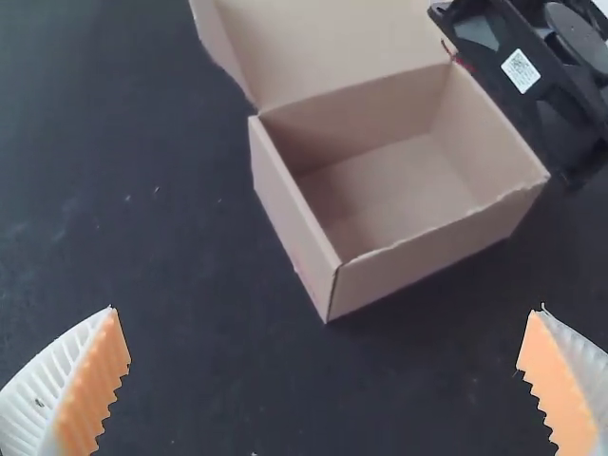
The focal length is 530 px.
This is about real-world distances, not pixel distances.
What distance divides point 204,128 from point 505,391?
33.7 cm

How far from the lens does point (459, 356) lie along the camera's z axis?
365mm

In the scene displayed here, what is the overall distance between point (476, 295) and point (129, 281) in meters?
0.267

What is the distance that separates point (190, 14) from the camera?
54.2 centimetres

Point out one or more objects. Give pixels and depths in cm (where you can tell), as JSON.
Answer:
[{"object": "fan", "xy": [532, 66]}, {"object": "box", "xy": [380, 199], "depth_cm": 42.3}]

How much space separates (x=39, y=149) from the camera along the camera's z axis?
0.431m

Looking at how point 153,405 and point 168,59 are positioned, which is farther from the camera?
point 168,59

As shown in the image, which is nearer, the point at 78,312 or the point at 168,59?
the point at 78,312

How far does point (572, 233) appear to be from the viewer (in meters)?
0.429

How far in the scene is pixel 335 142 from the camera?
41.0 cm

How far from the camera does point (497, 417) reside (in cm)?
34.3

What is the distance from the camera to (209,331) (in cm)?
36.0

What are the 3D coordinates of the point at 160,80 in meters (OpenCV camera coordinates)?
(-0.168, -0.158, 0.482)

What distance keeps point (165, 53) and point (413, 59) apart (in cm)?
27.8

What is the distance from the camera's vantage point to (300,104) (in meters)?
0.349

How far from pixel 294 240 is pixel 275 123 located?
8.2cm

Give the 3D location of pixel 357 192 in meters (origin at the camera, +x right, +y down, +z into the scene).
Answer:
(0.024, -0.037, 0.425)
